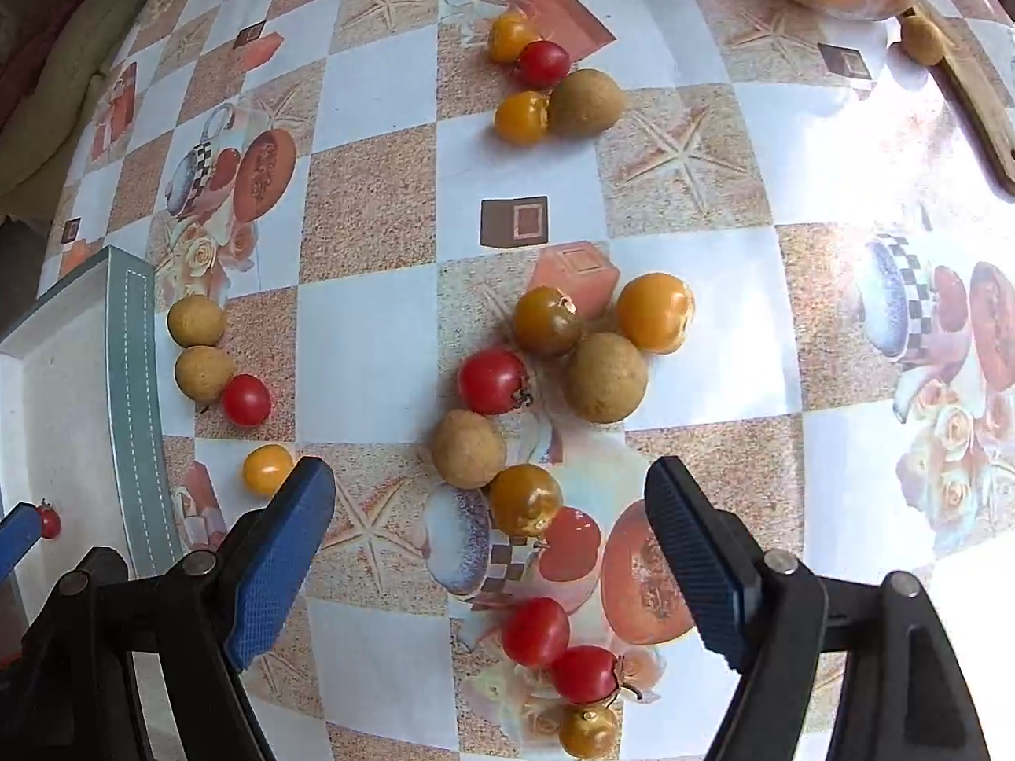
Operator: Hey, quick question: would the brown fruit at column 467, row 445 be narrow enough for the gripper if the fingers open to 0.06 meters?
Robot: yes
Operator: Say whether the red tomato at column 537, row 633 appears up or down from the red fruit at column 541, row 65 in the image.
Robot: down
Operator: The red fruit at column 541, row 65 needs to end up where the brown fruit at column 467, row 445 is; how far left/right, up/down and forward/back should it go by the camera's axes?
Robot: 0.027 meters left; 0.140 meters down; 0.026 meters back
